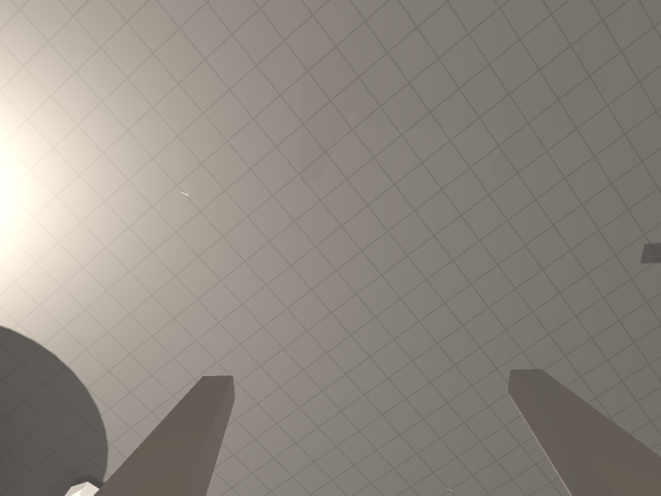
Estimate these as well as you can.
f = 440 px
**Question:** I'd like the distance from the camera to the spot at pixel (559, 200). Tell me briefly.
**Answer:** Maybe 7.4 inches.

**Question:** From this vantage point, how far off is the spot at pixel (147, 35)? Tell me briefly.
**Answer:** About 6.7 inches from the camera.

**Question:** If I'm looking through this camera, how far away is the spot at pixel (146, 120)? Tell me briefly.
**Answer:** Roughly 7.0 inches from the viewpoint.

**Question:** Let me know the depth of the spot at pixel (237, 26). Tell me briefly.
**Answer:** I'd say 6.7 inches.

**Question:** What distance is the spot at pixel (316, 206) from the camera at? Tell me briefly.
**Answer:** Maybe 7.4 inches.

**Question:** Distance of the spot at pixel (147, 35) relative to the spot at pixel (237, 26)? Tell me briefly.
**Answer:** About 1.4 inches apart.

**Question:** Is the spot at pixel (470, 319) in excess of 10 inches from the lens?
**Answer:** no

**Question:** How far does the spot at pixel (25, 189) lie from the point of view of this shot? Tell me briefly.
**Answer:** I'd estimate 7.3 inches.

